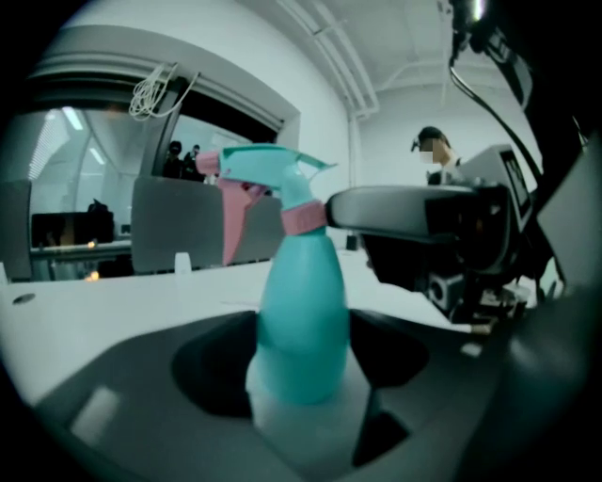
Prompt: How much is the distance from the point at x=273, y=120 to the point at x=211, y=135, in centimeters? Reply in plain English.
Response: From the point at x=273, y=120 to the point at x=211, y=135 it is 368 cm.

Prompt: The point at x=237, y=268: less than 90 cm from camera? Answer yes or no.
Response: yes

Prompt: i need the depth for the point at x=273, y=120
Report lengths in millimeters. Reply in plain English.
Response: The distance between the lens and the point at x=273, y=120 is 852 mm.

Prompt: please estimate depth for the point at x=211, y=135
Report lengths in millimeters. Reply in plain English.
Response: Looking through the camera, the point at x=211, y=135 is about 2914 mm away.

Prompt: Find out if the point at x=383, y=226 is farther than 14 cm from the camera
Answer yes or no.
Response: no

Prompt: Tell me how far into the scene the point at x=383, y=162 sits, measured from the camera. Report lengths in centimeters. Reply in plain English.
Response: In camera coordinates, the point at x=383, y=162 has a depth of 164 cm.

